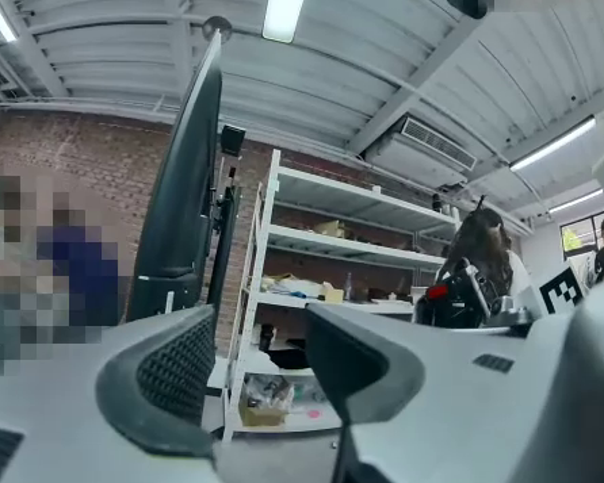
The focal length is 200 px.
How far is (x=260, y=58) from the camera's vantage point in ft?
4.397

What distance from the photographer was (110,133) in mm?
1402

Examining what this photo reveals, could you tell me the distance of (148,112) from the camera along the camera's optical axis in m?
1.451

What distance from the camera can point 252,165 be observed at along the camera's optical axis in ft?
6.399

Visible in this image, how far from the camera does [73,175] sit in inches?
48.28

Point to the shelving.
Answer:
(352, 229)

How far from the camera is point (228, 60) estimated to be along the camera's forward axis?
1.323 meters

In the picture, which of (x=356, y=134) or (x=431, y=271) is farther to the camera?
(x=431, y=271)

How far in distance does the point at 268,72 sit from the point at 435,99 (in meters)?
1.574

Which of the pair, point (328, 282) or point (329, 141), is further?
point (329, 141)

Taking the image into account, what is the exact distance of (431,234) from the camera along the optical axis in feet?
8.484

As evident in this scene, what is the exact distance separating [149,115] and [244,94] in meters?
1.089

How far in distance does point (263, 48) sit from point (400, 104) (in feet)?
4.388

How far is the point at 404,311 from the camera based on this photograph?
154.1 cm

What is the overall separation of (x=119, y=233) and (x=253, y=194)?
135.2 cm

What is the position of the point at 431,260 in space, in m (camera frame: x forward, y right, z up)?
(1.794, 1.171, -0.196)

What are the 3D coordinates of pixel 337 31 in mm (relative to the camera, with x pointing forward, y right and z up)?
(1100, 373, 1564)

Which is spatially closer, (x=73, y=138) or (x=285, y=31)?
(x=285, y=31)
